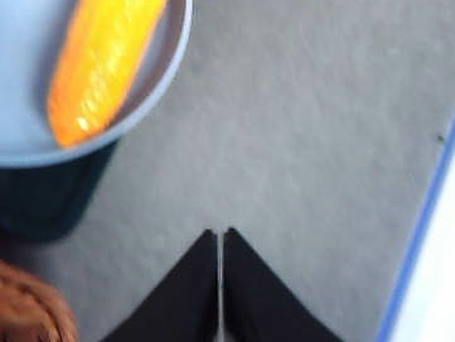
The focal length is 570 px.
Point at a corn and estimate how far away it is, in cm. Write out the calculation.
Pixel: (112, 29)
Opposite edges: (70, 19), (146, 50)
Size in pixels = sqrt((146 - 70)^2 + (50 - 19)^2) = 82 px
True size ≈ 4.9 cm
Distance = focal length * true size / size in pixels = 570 * 4.9 / 82 = 34.1 cm
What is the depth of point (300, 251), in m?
0.38
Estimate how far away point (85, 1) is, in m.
0.34
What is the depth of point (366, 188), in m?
0.39
